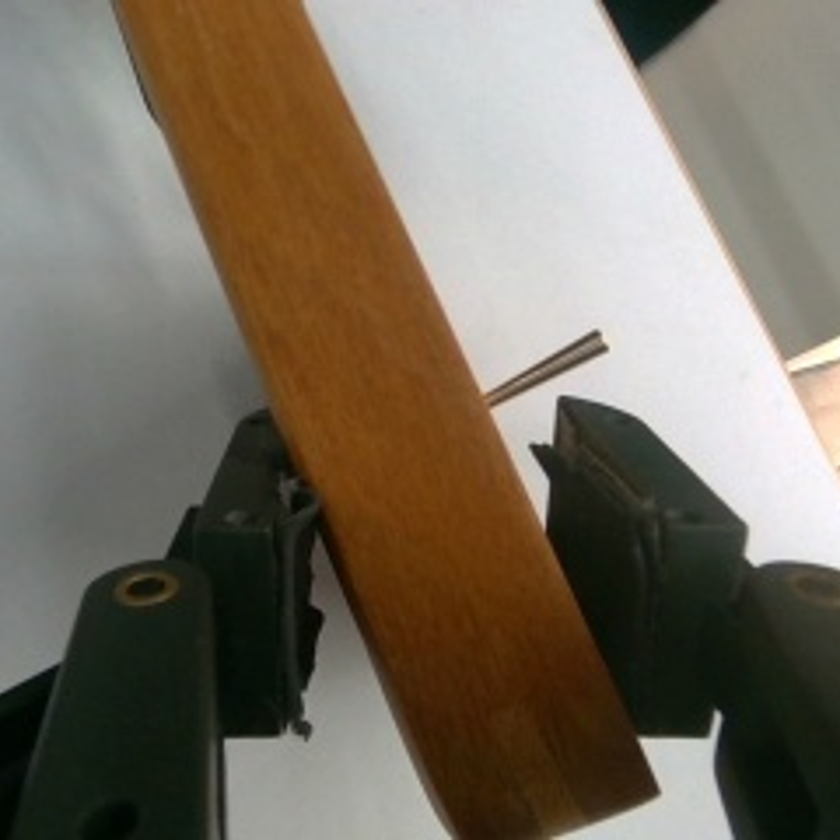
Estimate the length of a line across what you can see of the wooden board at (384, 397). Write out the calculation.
Actual span ~ 2.2 cm
Endpoints: (290, 440), (463, 363)
Apparent span = sqrt((463 - 290)**2 + (440 - 363)**2) = 189 px
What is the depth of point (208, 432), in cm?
20.0
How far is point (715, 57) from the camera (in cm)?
168.2
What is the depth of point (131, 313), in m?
0.200
